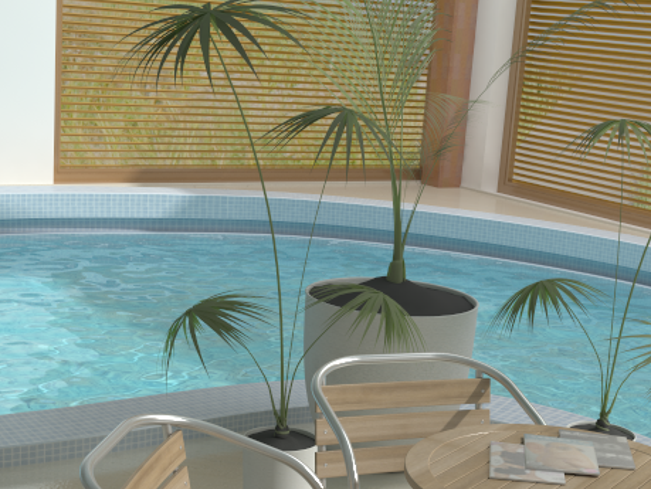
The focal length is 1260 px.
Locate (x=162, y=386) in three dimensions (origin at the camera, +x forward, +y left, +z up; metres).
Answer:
(6.47, 0.83, -0.73)

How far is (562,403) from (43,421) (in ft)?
9.78

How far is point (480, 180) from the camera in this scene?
13.0m

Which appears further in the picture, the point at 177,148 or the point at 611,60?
the point at 177,148

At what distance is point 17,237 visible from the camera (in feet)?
33.2

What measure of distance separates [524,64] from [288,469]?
31.0 ft

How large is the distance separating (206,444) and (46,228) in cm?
588

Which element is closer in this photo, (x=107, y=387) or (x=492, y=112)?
(x=107, y=387)

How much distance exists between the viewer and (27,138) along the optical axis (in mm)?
10909

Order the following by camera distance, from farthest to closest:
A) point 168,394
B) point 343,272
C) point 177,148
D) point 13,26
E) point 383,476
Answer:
point 177,148 → point 13,26 → point 343,272 → point 168,394 → point 383,476

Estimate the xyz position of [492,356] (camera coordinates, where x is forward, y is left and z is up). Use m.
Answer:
(7.51, -1.01, -0.67)

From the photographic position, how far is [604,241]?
10177 mm

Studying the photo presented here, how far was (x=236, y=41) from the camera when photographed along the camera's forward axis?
350cm

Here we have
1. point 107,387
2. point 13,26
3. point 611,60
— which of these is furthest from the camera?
point 611,60

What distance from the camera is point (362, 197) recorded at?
39.1 ft

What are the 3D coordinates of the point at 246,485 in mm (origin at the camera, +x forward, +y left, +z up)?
(4008, 255, -772)

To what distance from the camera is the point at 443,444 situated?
113 inches

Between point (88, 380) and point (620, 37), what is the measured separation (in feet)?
23.7

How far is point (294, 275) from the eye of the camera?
943 cm

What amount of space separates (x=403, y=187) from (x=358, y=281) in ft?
25.8

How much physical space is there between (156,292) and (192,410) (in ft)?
11.7

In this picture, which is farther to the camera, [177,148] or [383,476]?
[177,148]

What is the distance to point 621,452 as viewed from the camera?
2888mm
